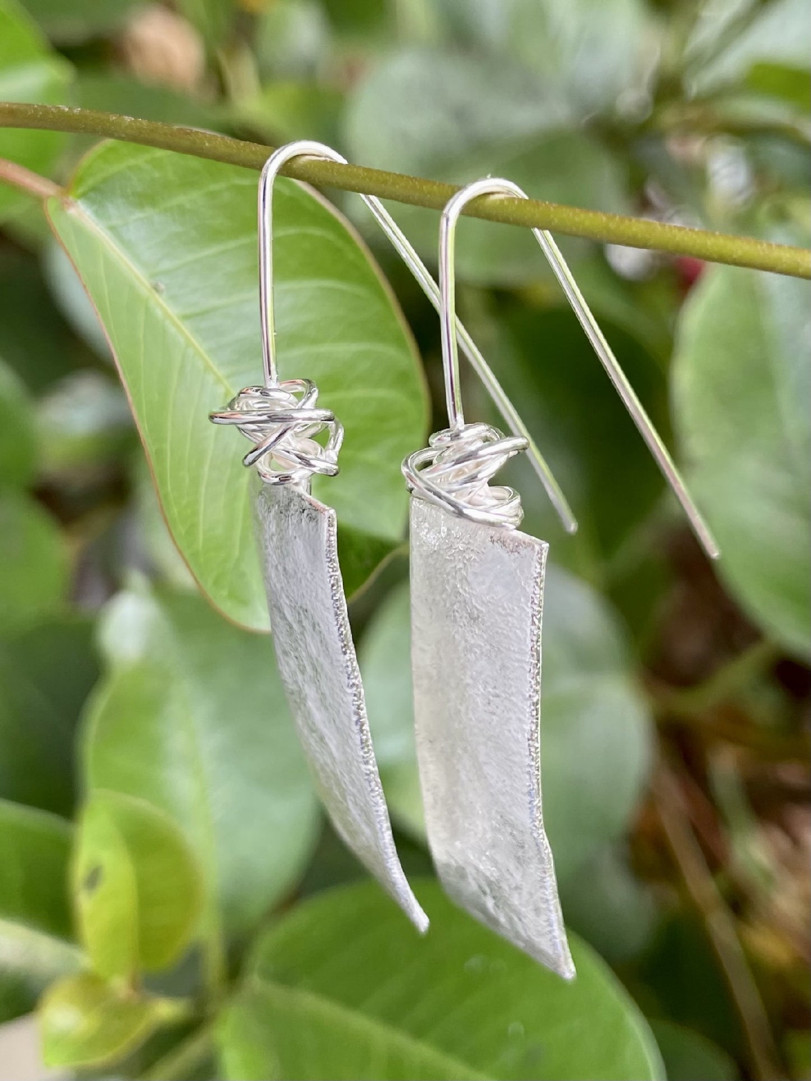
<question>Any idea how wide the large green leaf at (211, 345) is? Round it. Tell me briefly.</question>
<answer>About 0.02 metres.</answer>
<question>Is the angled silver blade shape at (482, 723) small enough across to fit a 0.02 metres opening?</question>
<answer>yes</answer>
